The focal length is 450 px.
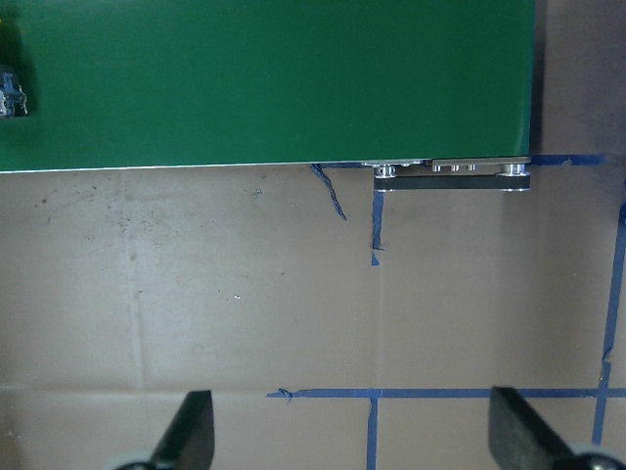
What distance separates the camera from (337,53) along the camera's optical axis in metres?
0.35

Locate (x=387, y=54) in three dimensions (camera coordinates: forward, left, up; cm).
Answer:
(35.4, -5.7, 14.0)

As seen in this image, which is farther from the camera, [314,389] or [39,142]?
[314,389]

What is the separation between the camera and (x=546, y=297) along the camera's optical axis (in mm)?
455

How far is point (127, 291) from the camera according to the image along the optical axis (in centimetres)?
46.6

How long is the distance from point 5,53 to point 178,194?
0.18 metres

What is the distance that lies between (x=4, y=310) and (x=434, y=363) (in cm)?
45.2

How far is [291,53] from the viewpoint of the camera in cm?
35.6

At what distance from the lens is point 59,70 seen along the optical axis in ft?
1.19

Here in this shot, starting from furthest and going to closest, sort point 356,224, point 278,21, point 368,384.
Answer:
point 368,384 → point 356,224 → point 278,21

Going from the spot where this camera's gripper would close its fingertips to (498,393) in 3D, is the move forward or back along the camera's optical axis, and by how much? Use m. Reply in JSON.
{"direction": "back", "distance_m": 0.021}

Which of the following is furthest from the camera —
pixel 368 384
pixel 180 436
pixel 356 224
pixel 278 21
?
pixel 368 384

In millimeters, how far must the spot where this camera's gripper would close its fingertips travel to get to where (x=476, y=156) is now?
263

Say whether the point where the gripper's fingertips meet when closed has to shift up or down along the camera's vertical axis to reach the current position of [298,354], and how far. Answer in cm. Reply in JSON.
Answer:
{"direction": "down", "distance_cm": 6.7}

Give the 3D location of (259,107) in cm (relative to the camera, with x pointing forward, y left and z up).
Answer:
(36.2, 4.4, 10.2)

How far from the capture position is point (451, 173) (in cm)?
37.8

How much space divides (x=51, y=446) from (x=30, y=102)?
37.2 centimetres

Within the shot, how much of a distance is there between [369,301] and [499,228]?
0.15 meters

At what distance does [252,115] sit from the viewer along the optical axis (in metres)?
0.36

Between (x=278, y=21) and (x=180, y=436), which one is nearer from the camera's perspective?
(x=180, y=436)

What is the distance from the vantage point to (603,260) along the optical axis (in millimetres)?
447

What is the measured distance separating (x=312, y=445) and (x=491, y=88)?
393mm

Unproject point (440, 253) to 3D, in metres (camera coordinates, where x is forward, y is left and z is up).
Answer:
(0.450, -0.124, -0.018)

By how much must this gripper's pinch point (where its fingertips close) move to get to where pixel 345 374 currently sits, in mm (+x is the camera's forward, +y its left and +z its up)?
(315, -20, -88)

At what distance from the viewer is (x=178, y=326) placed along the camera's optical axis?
47.1 centimetres

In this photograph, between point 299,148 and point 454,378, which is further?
point 454,378

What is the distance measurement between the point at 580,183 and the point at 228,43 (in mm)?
346
